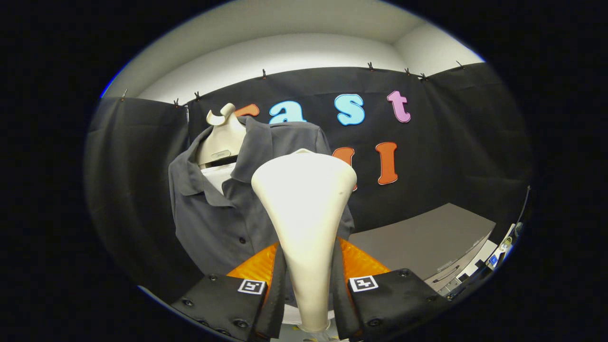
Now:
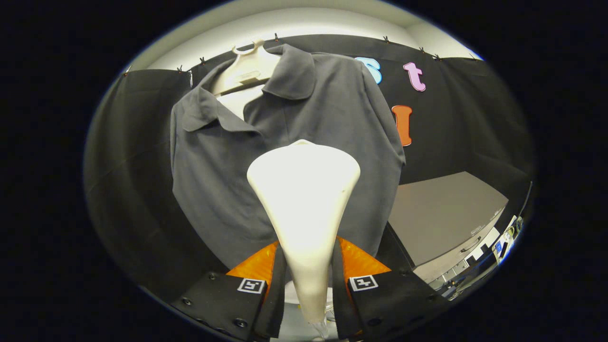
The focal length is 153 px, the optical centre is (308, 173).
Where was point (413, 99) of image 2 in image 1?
[397, 133]
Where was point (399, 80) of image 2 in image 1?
[383, 113]
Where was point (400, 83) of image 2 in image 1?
[384, 117]
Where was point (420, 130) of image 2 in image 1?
[403, 162]
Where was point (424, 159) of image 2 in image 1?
[409, 188]
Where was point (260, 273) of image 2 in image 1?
on the gripper
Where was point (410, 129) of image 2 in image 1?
[395, 165]
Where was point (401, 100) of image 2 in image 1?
[385, 136]
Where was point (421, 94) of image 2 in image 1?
[405, 126]
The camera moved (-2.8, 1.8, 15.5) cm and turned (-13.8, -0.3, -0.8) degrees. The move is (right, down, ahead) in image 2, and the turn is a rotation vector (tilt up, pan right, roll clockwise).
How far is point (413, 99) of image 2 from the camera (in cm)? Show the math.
Match in image 1: (397, 133)
Lens distortion: too large to triangulate
Depth ~ 68.4 cm
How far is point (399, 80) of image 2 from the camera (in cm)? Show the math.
Match in image 1: (383, 113)
Lens distortion: too large to triangulate
Depth ~ 63.1 cm
